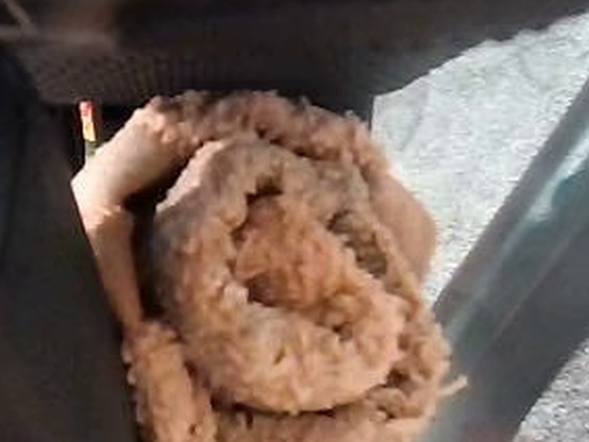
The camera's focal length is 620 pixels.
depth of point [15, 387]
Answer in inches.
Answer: 2.4 in
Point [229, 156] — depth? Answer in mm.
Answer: 79 mm
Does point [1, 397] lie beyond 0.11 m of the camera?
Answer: No
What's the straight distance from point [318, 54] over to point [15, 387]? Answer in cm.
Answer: 5.0 cm
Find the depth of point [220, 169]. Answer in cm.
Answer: 7.9 cm
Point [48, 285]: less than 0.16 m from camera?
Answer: Yes
